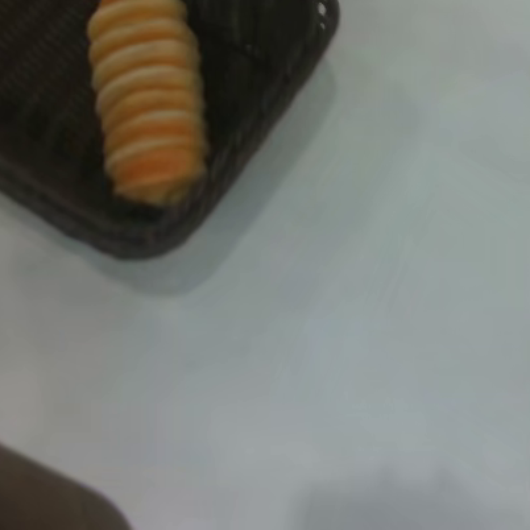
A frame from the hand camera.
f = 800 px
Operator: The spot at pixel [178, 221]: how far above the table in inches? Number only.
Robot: 3.7
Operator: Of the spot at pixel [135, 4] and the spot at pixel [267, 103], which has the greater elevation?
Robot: spot at pixel [267, 103]
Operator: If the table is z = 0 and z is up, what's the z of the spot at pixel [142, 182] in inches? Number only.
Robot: 2.7
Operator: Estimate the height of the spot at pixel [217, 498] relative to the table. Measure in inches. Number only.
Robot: 0.0
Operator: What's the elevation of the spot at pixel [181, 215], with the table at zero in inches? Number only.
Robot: 3.7
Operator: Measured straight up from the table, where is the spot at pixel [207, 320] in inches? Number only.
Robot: 0.0
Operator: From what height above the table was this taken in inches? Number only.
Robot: 19.5
